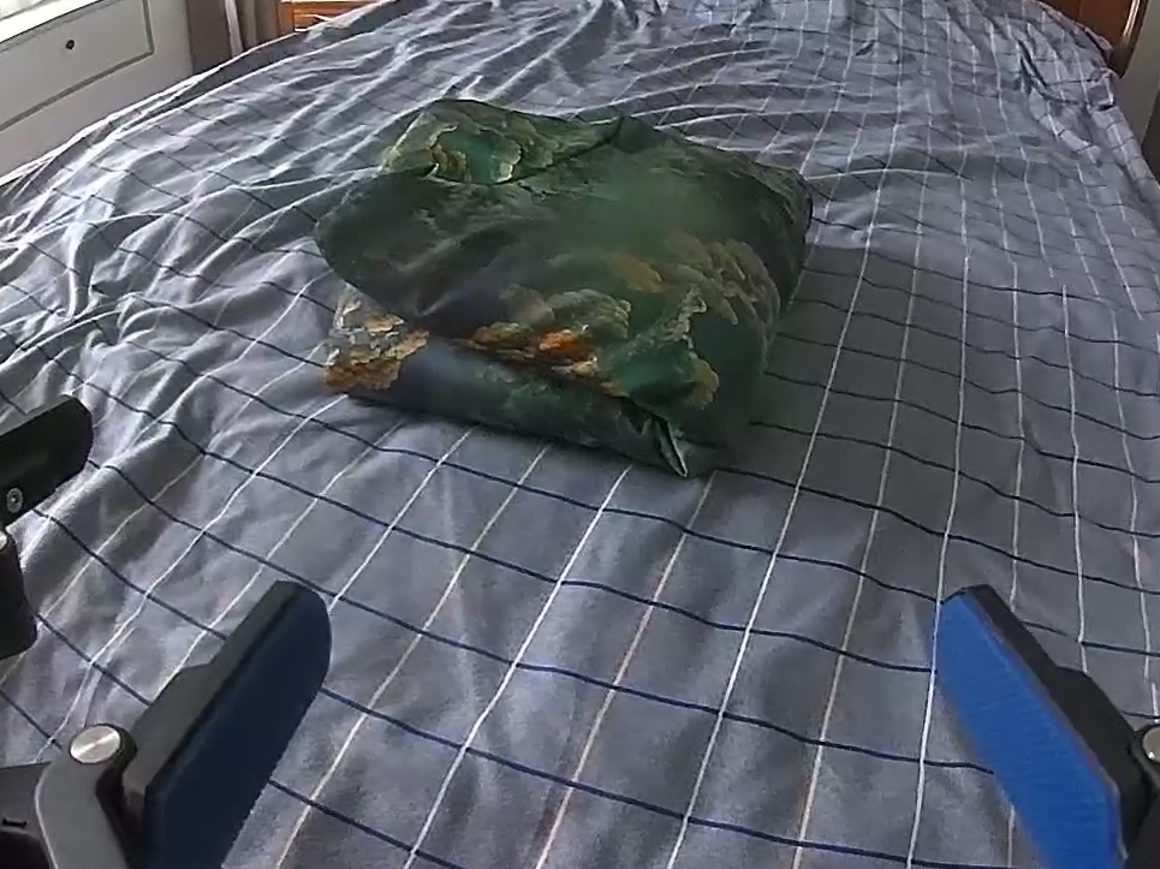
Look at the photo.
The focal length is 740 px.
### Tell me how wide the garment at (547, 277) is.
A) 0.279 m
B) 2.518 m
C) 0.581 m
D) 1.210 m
A)

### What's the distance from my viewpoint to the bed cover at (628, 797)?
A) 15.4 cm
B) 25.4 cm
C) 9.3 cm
B)

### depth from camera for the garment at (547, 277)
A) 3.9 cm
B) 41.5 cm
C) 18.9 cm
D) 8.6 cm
B)

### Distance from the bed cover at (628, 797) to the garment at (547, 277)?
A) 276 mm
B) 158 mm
A)

